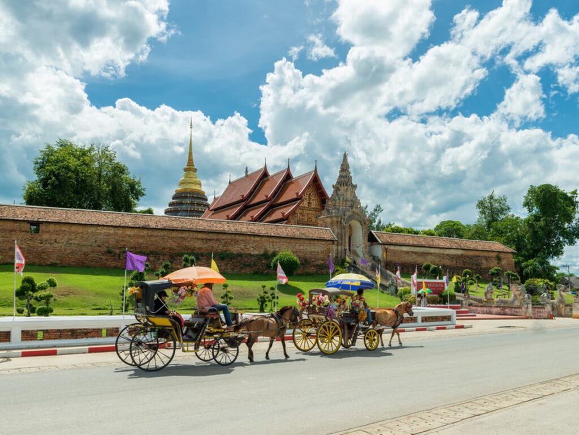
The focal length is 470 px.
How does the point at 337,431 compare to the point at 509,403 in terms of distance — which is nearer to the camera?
the point at 337,431

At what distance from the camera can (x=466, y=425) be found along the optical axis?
587 cm

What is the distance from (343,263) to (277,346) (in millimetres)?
25719

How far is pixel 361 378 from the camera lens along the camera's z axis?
8797 millimetres

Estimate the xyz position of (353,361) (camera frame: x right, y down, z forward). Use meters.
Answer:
(1.49, 3.36, 11.01)

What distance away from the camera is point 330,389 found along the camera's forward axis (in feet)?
25.4

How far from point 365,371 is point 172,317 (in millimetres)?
4098

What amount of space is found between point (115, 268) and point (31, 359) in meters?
19.5

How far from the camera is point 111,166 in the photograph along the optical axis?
49.0 metres

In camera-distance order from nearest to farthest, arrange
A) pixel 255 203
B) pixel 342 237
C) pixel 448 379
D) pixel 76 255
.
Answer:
pixel 448 379, pixel 76 255, pixel 342 237, pixel 255 203

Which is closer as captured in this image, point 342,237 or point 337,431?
point 337,431

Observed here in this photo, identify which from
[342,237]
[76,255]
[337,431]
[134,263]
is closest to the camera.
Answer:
[337,431]

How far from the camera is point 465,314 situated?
2769 centimetres

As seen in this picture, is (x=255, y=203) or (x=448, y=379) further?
(x=255, y=203)

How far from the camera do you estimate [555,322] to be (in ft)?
86.8

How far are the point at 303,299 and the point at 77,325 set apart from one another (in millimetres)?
5993

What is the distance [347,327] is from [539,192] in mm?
55493

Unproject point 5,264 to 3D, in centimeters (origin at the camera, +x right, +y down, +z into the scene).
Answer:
(-1603, 263, 2650)

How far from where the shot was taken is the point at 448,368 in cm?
1005

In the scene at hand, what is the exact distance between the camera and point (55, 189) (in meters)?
44.1

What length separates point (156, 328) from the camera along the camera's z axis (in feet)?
31.1

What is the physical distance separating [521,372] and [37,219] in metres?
27.4

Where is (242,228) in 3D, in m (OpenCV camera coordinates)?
(-3.44, 0.81, 34.59)
